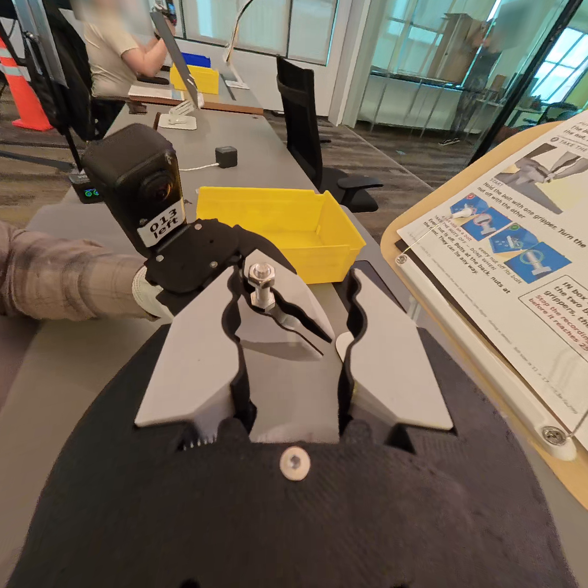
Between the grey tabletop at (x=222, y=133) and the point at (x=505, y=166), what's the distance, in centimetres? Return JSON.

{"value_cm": 127.8}

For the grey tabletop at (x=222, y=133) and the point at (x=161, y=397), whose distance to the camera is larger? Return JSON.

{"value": "grey tabletop at (x=222, y=133)"}

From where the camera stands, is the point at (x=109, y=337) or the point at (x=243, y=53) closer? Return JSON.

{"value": "point at (x=109, y=337)"}

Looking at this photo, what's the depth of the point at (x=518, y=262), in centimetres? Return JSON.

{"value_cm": 23.7}

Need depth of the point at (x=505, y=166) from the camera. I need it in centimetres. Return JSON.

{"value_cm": 28.3}

